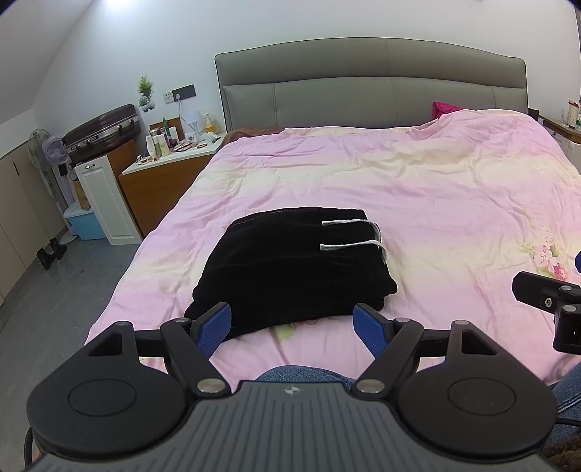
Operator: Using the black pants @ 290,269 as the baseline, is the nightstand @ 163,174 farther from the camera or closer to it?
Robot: farther
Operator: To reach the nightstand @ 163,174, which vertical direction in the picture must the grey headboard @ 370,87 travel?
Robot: down
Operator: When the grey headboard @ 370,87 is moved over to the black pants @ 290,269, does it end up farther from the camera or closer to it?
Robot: closer
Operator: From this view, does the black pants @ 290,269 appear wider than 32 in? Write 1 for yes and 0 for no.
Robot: 0
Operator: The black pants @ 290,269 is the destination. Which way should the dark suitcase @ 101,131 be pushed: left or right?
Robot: right
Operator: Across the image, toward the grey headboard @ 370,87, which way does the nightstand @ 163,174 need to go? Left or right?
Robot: right
